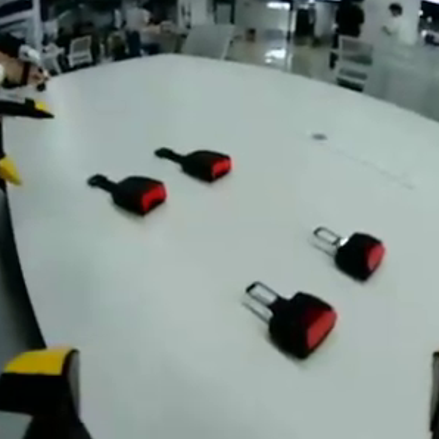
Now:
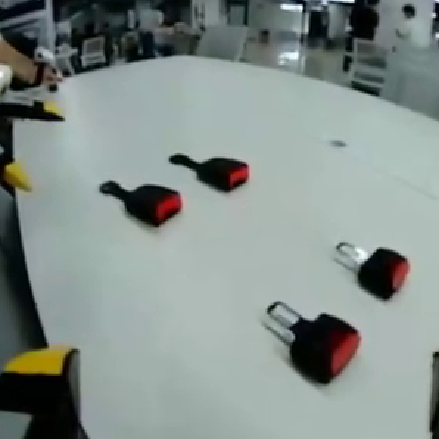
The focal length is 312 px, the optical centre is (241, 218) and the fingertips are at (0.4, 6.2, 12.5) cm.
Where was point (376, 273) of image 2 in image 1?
[352, 255]
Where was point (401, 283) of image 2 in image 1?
[377, 265]
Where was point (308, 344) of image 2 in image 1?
[285, 321]
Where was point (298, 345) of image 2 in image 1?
[276, 322]
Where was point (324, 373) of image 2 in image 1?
[301, 348]
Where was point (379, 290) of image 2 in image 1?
[356, 272]
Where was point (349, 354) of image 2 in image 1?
[326, 330]
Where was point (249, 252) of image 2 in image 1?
[230, 238]
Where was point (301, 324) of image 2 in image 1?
[278, 303]
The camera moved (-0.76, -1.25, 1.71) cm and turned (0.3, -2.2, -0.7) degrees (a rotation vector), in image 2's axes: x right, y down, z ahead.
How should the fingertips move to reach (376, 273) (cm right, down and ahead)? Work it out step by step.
Same point in image 1: (352, 255)
Lens distortion: too large to triangulate
Depth ~ 29.8 cm
Right of the camera ~ 14.0 cm
Down from the camera ~ 5.7 cm
Offset = (right, down, depth) - fingertips = (14.0, 5.7, 29.8) - (0.4, 6.2, 12.5) = (13.6, -0.5, 17.3) cm
Between the fingers? no
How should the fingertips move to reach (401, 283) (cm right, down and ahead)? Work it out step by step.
Same point in image 1: (377, 265)
Lens distortion: too large to triangulate
Depth ~ 31.3 cm
Right of the camera ~ 18.0 cm
Down from the camera ~ 7.4 cm
Offset = (right, down, depth) - fingertips = (18.0, 7.4, 31.3) - (0.4, 6.2, 12.5) = (17.6, 1.2, 18.8) cm
Between the fingers? no
